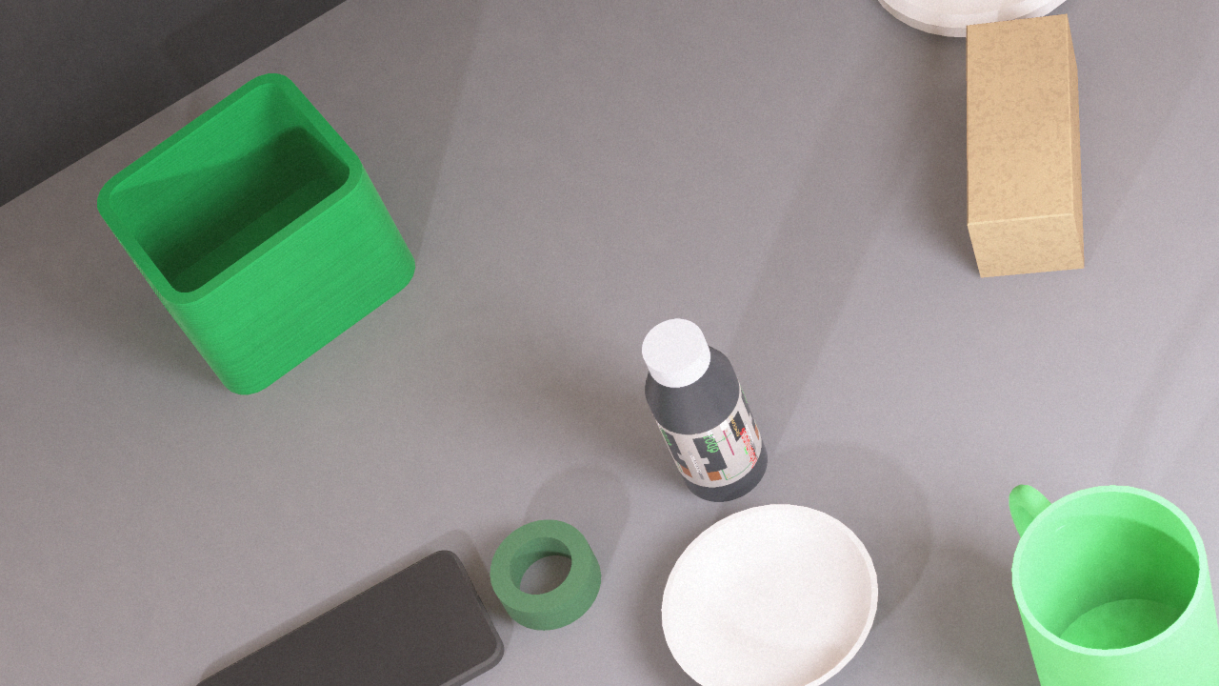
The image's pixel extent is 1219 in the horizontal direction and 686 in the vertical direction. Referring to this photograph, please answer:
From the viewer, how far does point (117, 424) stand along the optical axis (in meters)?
1.471

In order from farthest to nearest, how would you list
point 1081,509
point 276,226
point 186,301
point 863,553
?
point 276,226 → point 186,301 → point 863,553 → point 1081,509

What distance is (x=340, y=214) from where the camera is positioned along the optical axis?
1.407 m

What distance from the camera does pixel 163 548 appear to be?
1418 mm

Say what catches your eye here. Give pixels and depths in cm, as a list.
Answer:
- box (1024,147): 135.7 cm
- bottle (702,413): 128.2 cm

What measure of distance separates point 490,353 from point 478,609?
0.517 ft

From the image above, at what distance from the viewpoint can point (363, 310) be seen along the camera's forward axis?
146.4 centimetres

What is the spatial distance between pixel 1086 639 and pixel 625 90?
0.434m

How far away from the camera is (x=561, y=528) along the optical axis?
133.9cm

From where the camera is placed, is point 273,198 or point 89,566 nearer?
point 89,566

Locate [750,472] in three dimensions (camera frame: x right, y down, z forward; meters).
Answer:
(0.070, 0.063, 1.335)

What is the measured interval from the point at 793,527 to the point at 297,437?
28.6cm

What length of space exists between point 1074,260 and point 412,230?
0.367 metres

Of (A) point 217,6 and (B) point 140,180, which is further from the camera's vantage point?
(A) point 217,6

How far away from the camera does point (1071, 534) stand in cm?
119.9

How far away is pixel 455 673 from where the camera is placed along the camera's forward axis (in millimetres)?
1321

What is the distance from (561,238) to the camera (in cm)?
146.3

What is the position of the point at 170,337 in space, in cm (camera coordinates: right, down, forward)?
(-24.2, -0.3, 149.5)
